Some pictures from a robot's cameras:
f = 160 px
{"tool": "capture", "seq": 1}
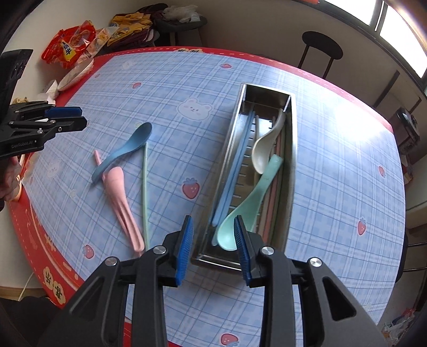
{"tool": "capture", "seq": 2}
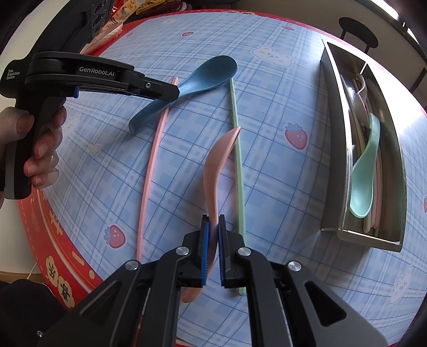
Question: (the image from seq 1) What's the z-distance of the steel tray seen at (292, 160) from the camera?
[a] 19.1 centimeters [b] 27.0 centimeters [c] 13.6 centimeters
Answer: [a] 19.1 centimeters

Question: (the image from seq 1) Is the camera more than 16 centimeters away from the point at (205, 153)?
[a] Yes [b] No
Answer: [a] Yes

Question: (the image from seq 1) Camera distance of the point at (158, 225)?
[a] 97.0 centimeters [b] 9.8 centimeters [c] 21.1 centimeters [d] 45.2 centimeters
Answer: [c] 21.1 centimeters

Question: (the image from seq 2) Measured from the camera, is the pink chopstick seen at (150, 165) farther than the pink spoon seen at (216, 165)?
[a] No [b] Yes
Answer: [b] Yes

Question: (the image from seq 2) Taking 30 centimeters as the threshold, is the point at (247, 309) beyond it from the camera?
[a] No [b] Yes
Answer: [a] No

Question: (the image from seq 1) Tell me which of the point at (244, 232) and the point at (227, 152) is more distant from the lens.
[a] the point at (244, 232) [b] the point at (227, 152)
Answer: [b] the point at (227, 152)

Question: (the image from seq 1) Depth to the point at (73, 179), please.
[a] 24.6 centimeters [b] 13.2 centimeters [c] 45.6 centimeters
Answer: [a] 24.6 centimeters

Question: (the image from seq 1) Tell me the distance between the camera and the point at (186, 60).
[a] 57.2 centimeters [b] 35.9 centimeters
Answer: [b] 35.9 centimeters

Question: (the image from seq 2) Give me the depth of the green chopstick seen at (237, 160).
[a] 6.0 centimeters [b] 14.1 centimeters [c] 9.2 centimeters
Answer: [b] 14.1 centimeters

